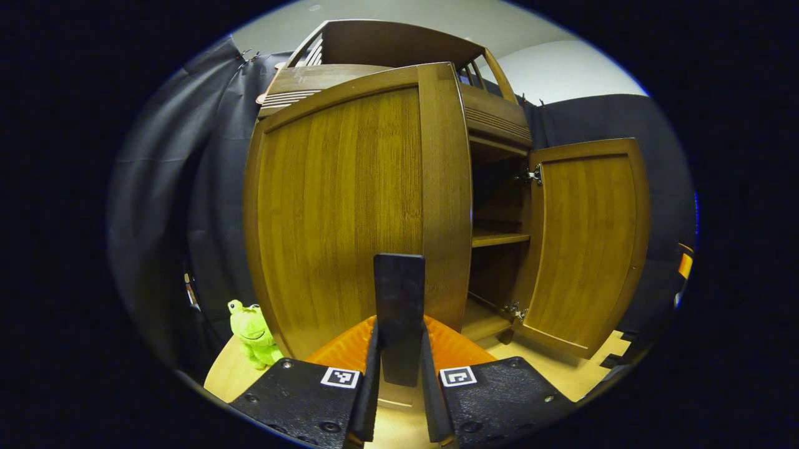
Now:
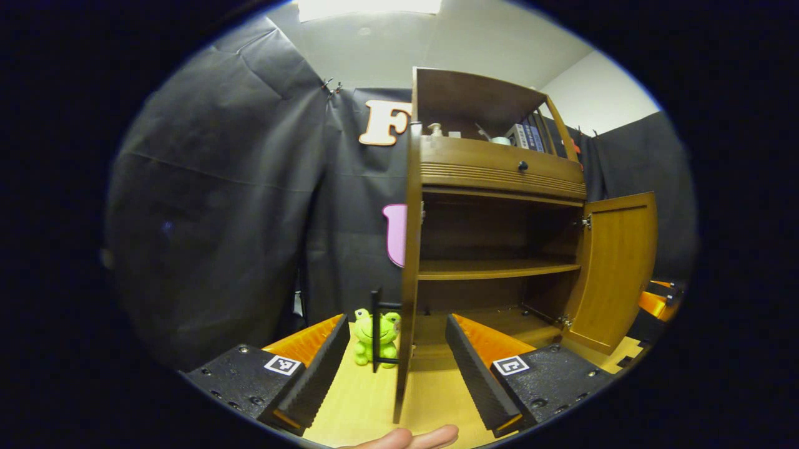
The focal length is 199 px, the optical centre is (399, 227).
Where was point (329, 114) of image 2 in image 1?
[235, 81]
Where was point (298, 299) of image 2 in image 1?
[190, 289]
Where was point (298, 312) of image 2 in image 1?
[195, 305]
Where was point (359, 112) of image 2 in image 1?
[265, 74]
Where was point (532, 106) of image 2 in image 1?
[466, 58]
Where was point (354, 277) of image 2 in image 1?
[242, 260]
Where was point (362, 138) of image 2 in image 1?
[259, 99]
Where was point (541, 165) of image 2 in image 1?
[462, 95]
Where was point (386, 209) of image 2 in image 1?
hidden
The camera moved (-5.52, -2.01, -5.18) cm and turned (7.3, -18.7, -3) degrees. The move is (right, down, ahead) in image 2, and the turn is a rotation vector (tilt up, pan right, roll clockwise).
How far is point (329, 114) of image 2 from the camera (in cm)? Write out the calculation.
In image 1: (235, 81)
Lens distortion: too large to triangulate
Estimated depth: about 29.3 cm
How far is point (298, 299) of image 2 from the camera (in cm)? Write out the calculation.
In image 1: (190, 289)
Lens distortion: too large to triangulate
Estimated depth: about 21.7 cm
